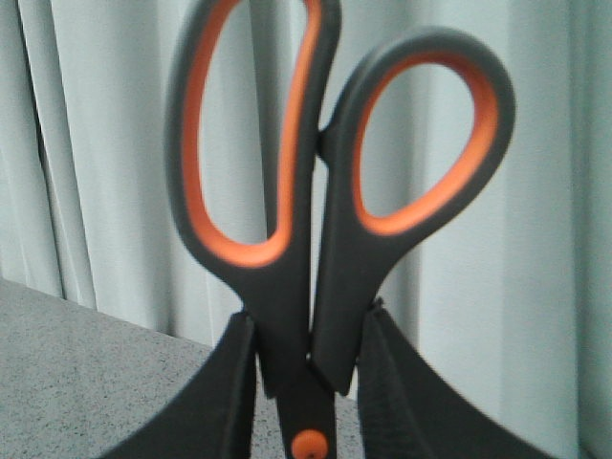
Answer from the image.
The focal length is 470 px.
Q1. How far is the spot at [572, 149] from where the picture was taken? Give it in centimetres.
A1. 35.8 centimetres

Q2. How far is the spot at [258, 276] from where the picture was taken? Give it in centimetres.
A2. 10.4 centimetres

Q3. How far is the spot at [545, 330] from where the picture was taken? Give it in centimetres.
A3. 37.4 centimetres

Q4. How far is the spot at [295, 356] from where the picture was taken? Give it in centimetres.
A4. 11.1 centimetres

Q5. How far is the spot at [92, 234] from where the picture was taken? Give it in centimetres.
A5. 58.8 centimetres

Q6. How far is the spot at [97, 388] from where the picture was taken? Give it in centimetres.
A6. 46.8 centimetres

